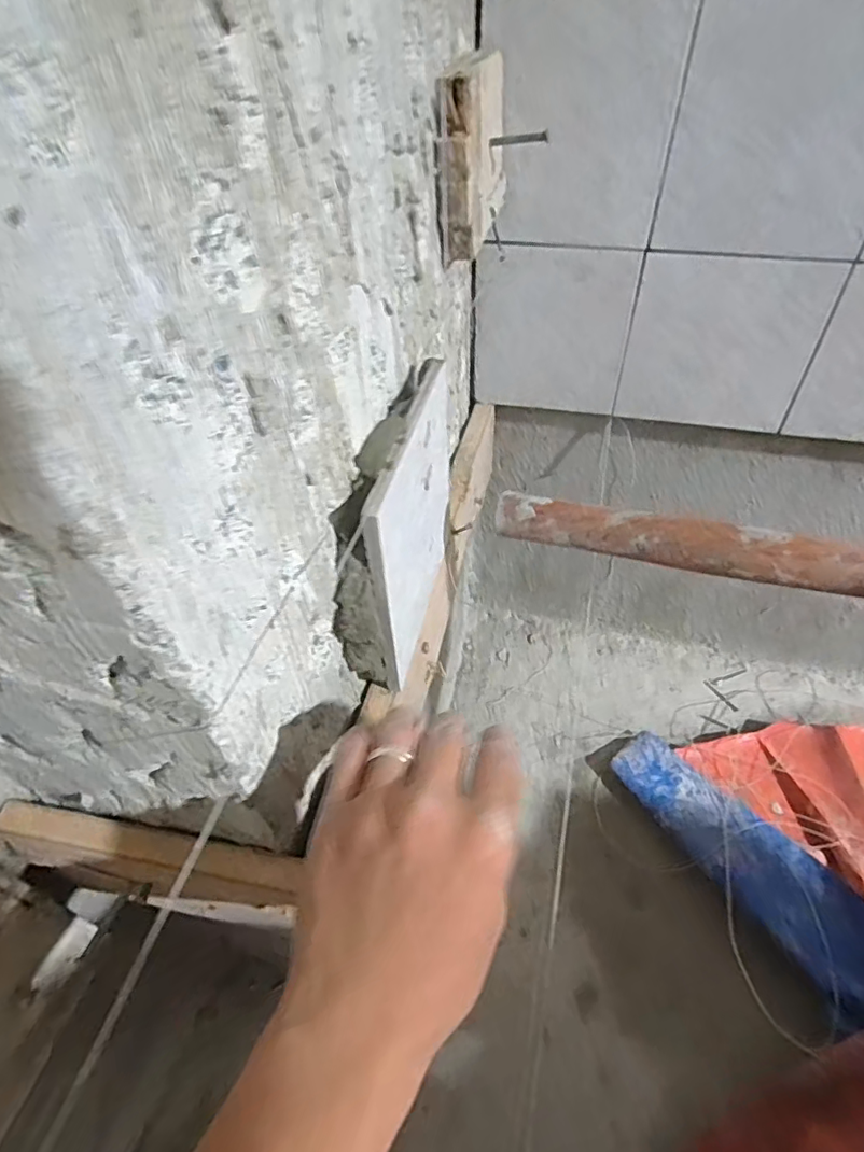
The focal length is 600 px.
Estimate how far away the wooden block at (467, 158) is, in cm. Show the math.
Edge pixels: (467, 56), (473, 261)
True span ≈ 13.8 cm
Apparent span = √((473 - 467)² + (261 - 56)²) = 205 px
Distance from the camera = focal length × true span / apparent span = 600 × 13.8 / 205 = 40.4 cm
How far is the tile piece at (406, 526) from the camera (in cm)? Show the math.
Edge pixels: (426, 369), (402, 690)
True span ≈ 20.1 cm
Apparent span = √((426 - 402)² + (690 - 369)²) = 322 px
Distance from the camera = focal length × true span / apparent span = 600 × 20.1 / 322 = 37.5 cm
